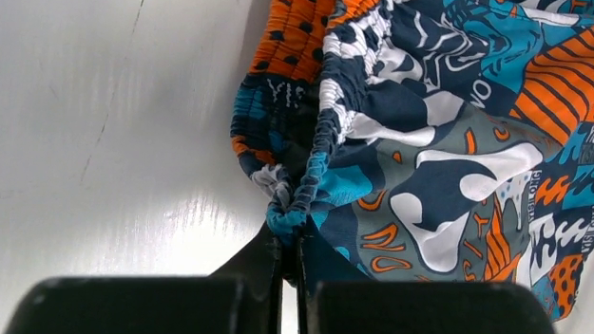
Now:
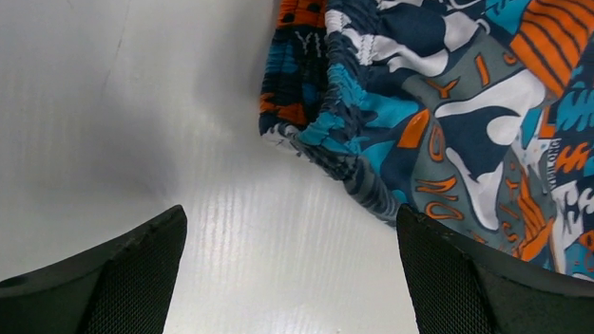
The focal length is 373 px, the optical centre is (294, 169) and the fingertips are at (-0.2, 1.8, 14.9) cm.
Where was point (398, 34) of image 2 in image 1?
[381, 112]
